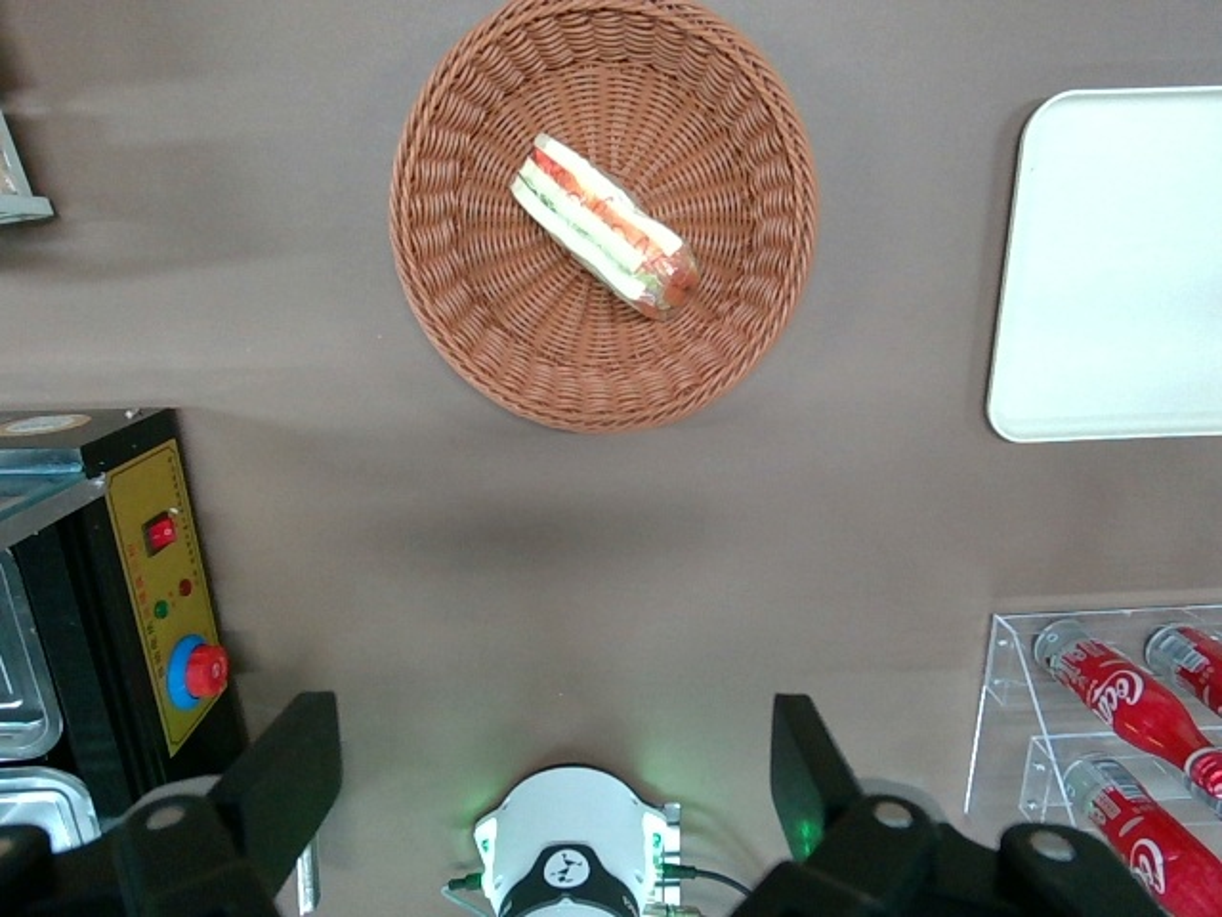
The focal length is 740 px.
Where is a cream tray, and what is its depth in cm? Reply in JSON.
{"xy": [1117, 268], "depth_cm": 58.0}
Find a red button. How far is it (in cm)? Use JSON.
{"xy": [163, 535], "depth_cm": 56.0}
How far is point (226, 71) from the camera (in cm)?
52.0
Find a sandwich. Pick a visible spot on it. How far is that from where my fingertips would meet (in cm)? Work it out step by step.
Where the fingertips would meet: at (561, 705), depth ≈ 16.3 cm
Sandwich: at (600, 224), depth ≈ 46.5 cm
Ahead = object depth - fingertip depth = 46.5 - 16.3 = 30.2 cm
Right of the fingertips ≈ 0.2 cm
Down from the fingertips ≈ -20.6 cm
Total distance = sqrt(ahead^2 + right^2 + down^2) = sqrt(30.2^2 + 0.2^2 + (-20.6)^2) = 36.6 cm
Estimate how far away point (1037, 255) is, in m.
0.57
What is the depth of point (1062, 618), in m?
0.68
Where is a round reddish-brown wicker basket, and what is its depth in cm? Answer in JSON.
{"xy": [499, 325], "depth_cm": 56.9}
